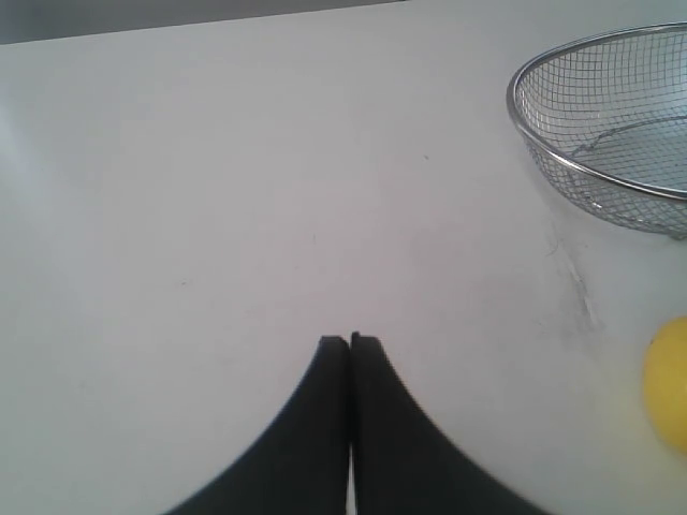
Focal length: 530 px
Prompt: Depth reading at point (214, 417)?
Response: Depth: 0.260 m.

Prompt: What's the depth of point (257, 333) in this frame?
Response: Point (257, 333) sits about 0.300 m away.

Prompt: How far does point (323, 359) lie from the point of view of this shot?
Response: 0.104 m from the camera.

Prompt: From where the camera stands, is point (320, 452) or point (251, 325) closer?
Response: It's point (320, 452).

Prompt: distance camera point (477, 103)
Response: The depth is 0.496 m.

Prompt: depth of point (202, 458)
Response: The camera is 0.245 m from point (202, 458).

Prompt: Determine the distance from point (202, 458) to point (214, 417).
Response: I'd say 0.020 m.

